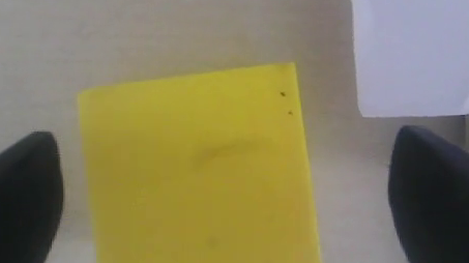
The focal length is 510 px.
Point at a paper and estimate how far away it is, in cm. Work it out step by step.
Position in the image: (202, 198)
Edge pixels: (91, 203), (308, 174)
Size in pixels = √((308 - 91)² + (203 - 174)²) = 219 px
True size ≈ 5.6 cm
Distance from the camera = focal length × true size / size in pixels = 510 × 5.6 / 219 = 13.0 cm
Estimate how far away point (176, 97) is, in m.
0.134
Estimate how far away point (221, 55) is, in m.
0.200
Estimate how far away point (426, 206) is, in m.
0.097
